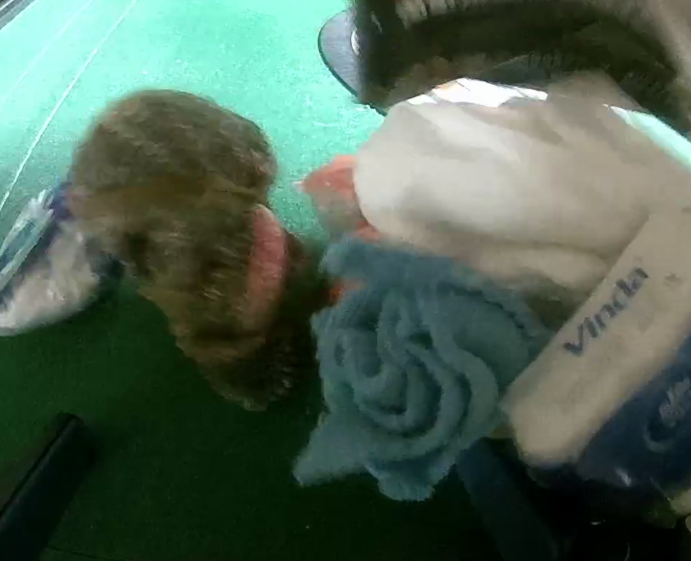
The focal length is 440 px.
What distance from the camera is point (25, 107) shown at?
17.3cm

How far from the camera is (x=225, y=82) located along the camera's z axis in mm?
196

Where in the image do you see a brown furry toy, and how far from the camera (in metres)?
(192, 217), 0.091 metres

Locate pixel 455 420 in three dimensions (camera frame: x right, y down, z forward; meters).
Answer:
(0.019, 0.023, 0.070)

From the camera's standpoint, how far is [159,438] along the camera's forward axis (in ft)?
0.33

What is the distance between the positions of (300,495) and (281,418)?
2.1 centimetres

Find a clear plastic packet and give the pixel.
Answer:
[28,274]

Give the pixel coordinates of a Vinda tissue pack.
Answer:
(648, 352)

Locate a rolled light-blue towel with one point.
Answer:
(406,374)

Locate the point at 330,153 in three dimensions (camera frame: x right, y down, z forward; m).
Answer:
(-0.005, -0.051, 0.172)

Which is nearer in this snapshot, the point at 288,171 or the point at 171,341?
the point at 171,341

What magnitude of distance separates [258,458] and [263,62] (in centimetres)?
19.6

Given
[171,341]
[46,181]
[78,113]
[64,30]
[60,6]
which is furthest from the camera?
[60,6]

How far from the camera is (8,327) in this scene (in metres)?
0.10

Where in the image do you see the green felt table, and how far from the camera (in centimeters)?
(135, 46), 21.5 centimeters

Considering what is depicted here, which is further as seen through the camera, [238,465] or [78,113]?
[78,113]

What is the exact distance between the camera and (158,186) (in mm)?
90

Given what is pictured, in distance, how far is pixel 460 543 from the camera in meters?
0.10

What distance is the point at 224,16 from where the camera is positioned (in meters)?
0.25

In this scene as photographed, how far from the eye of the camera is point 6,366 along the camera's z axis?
0.10 metres

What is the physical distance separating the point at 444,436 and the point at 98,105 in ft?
0.67

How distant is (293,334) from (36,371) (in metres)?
0.08
